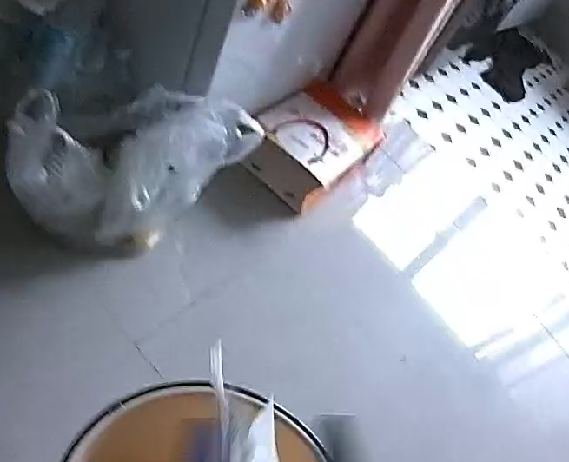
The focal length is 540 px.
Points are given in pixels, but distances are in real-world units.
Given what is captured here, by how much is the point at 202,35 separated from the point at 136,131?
0.620ft

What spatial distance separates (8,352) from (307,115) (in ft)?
2.465

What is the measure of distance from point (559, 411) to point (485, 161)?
747mm

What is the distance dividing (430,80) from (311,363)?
1.105 m

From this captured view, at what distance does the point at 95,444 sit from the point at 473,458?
81.0 cm

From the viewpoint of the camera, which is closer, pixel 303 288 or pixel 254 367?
pixel 254 367

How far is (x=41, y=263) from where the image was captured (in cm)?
85.0

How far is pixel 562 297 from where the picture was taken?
1297 millimetres

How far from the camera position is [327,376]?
0.921 meters

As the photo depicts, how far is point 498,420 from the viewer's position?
39.32 inches

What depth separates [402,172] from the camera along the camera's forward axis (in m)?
1.315

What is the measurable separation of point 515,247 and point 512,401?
1.458ft

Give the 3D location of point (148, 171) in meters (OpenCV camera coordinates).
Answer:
(-0.205, -0.093, 0.791)

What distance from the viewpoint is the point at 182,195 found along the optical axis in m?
0.881

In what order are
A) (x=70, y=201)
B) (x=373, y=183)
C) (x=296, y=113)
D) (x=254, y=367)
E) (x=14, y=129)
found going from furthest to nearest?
(x=373, y=183)
(x=296, y=113)
(x=254, y=367)
(x=70, y=201)
(x=14, y=129)

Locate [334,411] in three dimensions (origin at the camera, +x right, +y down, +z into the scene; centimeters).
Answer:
(8.8, 31.0, 88.8)

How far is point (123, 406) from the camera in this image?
1.251 ft

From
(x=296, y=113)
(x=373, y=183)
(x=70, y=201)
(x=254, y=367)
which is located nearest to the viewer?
(x=70, y=201)

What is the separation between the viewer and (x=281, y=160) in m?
1.064

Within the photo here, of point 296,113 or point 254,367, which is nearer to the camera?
point 254,367

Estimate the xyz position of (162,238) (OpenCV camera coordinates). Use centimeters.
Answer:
(-22.4, 1.1, 96.4)

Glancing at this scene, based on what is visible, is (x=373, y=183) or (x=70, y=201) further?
(x=373, y=183)

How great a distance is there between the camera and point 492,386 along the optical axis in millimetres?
1043
